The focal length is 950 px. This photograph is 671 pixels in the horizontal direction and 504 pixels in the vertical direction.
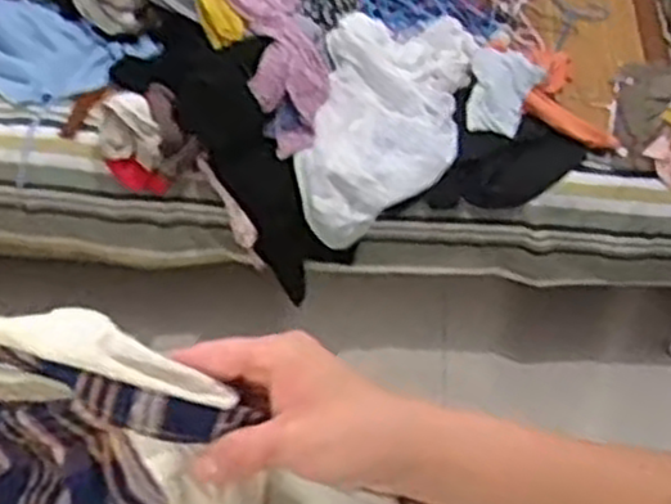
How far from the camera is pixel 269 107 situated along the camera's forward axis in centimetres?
176.9

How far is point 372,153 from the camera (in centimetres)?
177.9

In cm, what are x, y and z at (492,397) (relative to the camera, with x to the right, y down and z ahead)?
(35.0, 32.5, 210.3)

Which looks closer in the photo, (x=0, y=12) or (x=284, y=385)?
(x=284, y=385)

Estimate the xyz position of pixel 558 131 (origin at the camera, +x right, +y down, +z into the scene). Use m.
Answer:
(0.435, -0.234, 1.818)

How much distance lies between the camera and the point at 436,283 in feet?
6.256

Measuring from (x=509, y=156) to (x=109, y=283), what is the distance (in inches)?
34.49

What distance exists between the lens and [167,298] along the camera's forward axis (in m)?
2.043

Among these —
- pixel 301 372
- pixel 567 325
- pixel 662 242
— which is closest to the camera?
pixel 301 372

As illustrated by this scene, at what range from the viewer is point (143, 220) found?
188.0cm

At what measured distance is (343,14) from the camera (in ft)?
6.373

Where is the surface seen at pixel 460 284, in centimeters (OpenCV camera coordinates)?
(25.2, 6.6, 190.1)

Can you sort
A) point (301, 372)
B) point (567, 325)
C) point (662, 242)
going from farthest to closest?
point (567, 325) > point (662, 242) > point (301, 372)

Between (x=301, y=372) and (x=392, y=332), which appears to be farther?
(x=392, y=332)

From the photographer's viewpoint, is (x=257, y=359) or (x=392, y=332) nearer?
(x=257, y=359)

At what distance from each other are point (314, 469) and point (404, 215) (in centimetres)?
135.2

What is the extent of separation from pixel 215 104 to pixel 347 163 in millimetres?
260

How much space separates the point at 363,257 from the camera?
6.116 ft

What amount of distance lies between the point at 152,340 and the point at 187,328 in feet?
0.247

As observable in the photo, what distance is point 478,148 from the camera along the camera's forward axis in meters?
1.792

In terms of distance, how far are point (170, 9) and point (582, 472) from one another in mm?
1667

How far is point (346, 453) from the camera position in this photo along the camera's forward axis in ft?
1.476

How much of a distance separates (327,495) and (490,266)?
1.428 meters
